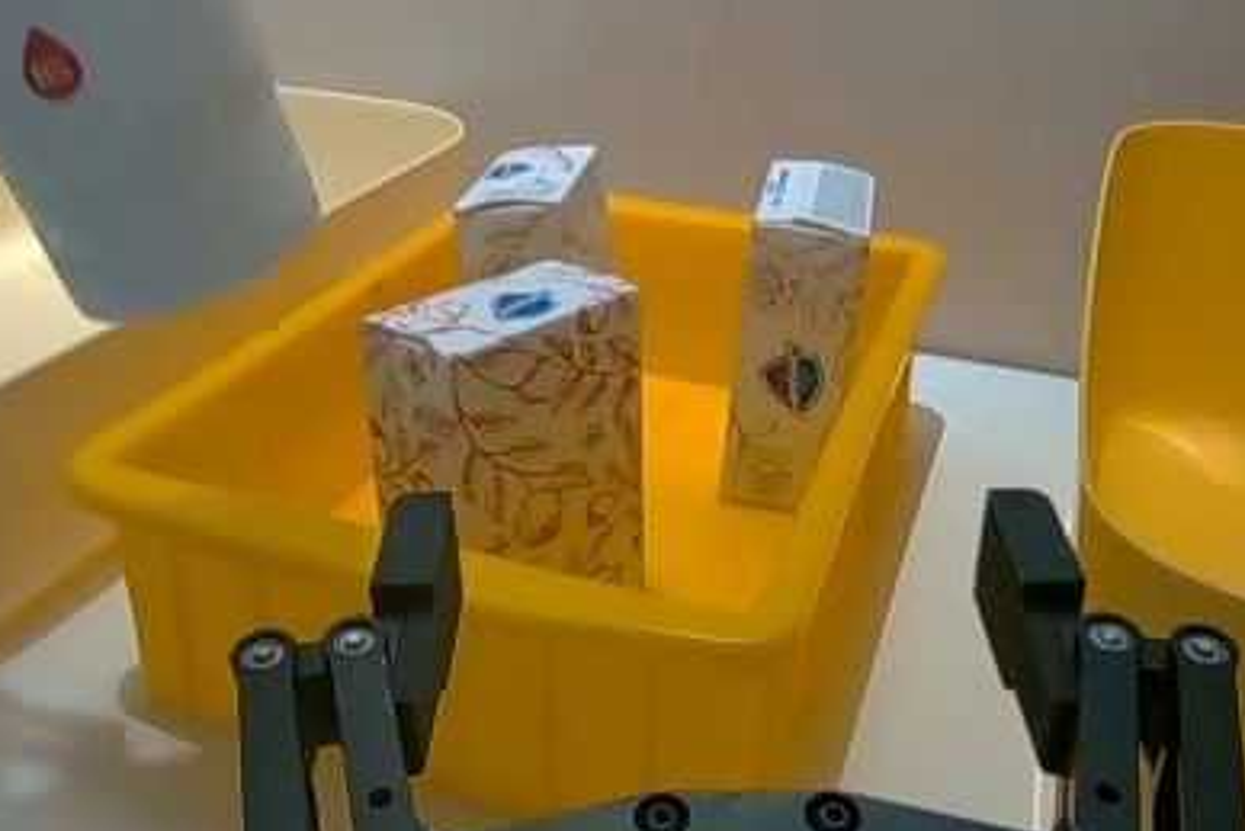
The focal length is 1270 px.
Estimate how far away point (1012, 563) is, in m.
0.16
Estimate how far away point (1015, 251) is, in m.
0.51
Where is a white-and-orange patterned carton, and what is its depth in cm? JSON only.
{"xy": [498, 376], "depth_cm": 29.5}
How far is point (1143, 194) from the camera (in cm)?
43.4
